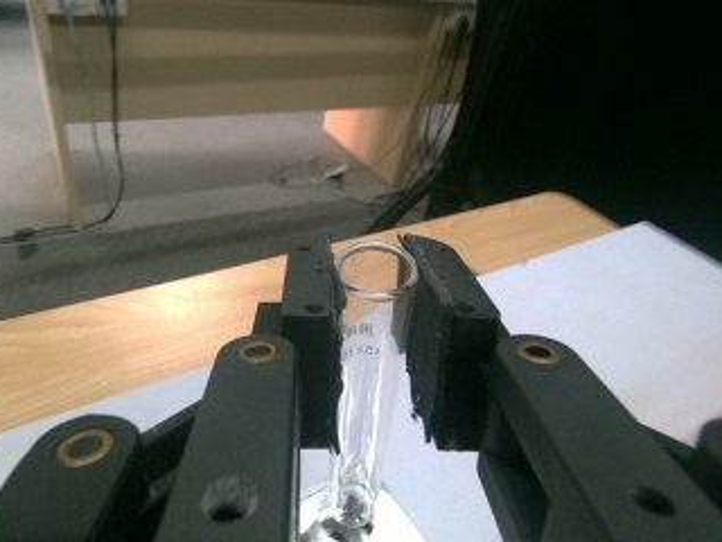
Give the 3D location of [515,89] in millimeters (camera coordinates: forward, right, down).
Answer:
(1342, 408, -484)

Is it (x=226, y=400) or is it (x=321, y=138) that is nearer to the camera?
(x=226, y=400)

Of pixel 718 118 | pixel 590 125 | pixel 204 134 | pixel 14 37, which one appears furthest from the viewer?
pixel 14 37

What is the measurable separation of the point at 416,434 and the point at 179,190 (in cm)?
159.7

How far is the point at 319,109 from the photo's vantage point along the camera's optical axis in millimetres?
1604

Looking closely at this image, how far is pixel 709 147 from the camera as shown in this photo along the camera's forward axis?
3.317ft

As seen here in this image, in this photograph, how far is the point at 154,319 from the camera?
32.7 cm

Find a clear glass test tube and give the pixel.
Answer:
(366, 362)

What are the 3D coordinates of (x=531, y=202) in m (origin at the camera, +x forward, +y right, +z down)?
(0.580, 0.193, -0.079)

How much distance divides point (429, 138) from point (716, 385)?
1614 mm

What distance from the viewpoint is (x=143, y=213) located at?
153.5 cm

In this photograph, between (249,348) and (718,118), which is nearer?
(249,348)

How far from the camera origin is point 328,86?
1571 millimetres

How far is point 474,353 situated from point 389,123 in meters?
1.886

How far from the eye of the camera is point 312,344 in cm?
8.0

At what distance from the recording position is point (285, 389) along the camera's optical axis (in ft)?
0.214

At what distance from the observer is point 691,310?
0.429m

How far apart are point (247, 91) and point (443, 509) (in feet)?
4.625
